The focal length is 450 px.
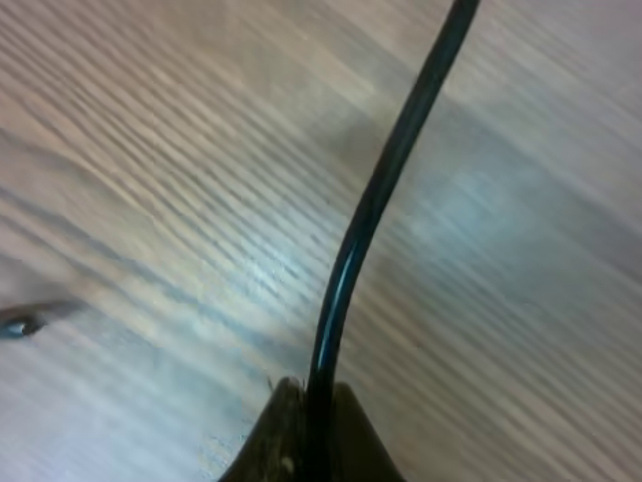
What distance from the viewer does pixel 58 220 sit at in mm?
155

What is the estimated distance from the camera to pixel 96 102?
6.01 inches

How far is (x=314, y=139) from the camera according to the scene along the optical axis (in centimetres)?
14.6

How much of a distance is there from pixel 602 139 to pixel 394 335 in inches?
3.57

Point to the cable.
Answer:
[364,230]

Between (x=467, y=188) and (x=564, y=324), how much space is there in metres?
0.05

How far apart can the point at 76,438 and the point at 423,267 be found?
0.14 metres

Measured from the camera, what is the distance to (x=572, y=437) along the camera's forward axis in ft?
0.47

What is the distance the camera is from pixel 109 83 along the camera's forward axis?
15.2 centimetres

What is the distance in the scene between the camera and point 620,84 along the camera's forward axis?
0.14m

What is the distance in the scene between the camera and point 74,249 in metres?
0.15

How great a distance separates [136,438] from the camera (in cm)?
15.5

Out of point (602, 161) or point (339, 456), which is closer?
point (339, 456)

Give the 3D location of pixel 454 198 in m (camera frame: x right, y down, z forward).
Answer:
(0.043, -0.014, 0.143)

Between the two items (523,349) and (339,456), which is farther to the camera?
(523,349)

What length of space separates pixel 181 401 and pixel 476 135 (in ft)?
0.44

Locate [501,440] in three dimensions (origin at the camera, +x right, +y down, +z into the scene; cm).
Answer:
(5.9, 6.5, 14.4)
